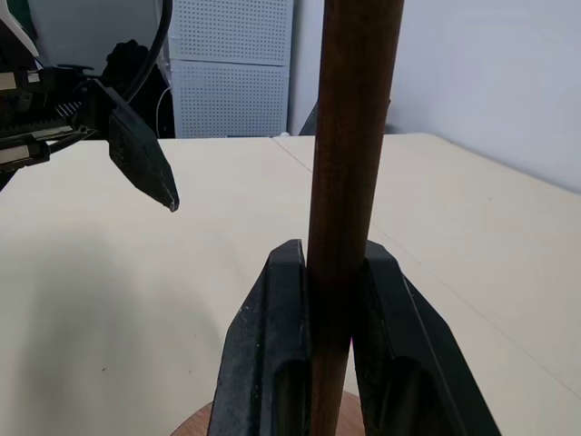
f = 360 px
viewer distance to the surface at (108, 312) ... 8.9 in
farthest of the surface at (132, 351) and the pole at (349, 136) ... The surface at (132, 351)
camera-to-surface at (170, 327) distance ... 8.6 in
